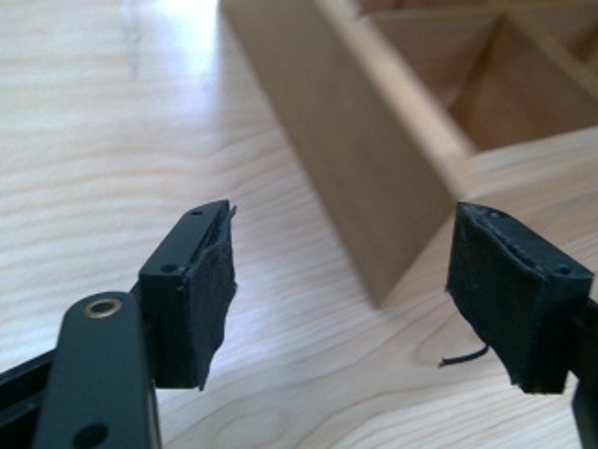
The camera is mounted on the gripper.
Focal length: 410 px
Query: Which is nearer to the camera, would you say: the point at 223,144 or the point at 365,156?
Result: The point at 365,156.
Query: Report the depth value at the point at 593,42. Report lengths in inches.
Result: Roughly 8.1 in.
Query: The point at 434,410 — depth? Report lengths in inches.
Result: Roughly 5.6 in.
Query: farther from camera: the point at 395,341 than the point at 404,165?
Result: Yes.
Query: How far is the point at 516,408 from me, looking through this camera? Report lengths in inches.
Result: Roughly 5.8 in.
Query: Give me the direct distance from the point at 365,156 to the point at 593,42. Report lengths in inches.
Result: Roughly 6.2 in.
